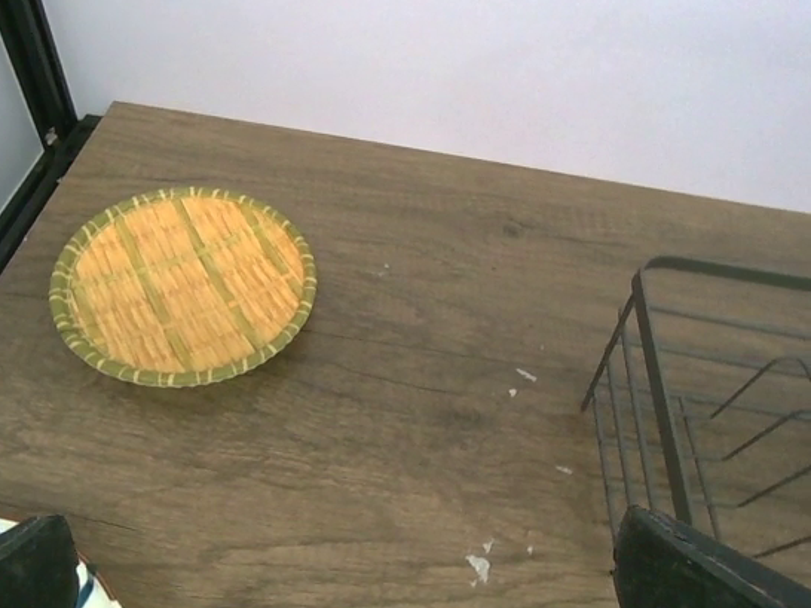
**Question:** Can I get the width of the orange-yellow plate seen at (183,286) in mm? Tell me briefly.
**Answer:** I'd say 177 mm.

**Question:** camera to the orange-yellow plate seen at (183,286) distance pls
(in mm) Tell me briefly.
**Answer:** 416 mm or so.

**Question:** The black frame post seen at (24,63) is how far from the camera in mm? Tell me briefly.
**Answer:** Its depth is about 501 mm.

